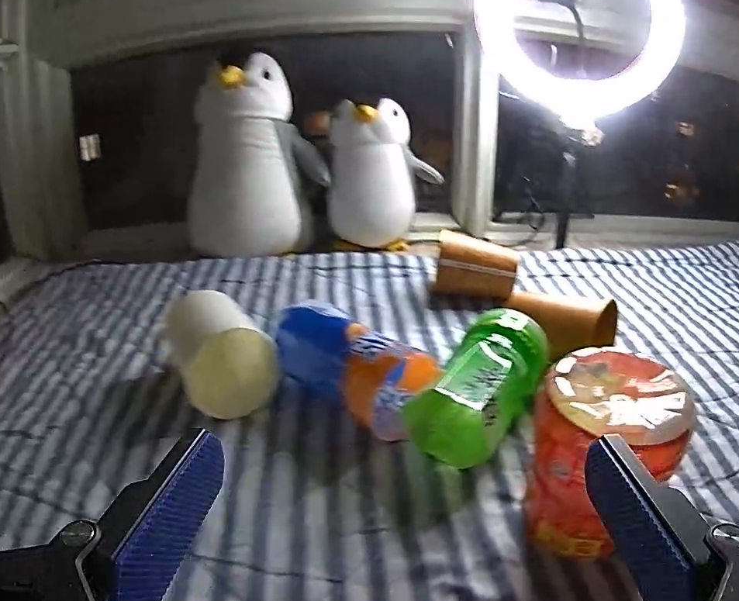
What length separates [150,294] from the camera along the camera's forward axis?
531mm

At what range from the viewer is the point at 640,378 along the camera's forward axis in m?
0.22

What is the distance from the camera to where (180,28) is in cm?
57.2

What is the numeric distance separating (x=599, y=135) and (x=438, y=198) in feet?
0.92

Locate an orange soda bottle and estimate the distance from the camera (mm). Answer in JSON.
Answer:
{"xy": [357, 370], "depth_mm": 310}

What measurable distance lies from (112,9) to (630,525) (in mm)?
799

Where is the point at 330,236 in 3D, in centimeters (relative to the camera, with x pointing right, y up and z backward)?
(-5.6, 9.2, -67.9)

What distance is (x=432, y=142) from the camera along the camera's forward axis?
2.336 ft

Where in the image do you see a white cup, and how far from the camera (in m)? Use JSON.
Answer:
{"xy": [225, 362], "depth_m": 0.328}

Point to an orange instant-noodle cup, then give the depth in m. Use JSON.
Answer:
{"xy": [571, 466], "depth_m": 0.204}

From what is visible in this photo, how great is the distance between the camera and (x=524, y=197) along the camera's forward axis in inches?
27.57

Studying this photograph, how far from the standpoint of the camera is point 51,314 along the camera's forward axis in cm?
49.4

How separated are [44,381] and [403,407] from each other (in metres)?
0.34

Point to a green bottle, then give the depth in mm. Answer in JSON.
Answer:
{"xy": [477, 389], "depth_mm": 281}

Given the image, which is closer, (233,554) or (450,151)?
(233,554)

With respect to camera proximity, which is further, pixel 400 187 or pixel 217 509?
pixel 400 187

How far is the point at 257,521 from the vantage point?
0.848 ft

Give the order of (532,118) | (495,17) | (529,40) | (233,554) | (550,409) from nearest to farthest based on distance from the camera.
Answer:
(550,409), (233,554), (495,17), (529,40), (532,118)

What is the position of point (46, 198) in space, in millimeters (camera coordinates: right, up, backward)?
(-558, 172, -669)

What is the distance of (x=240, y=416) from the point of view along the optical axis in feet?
1.14

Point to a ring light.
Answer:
[581, 25]

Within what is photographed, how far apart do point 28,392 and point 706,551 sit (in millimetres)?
488
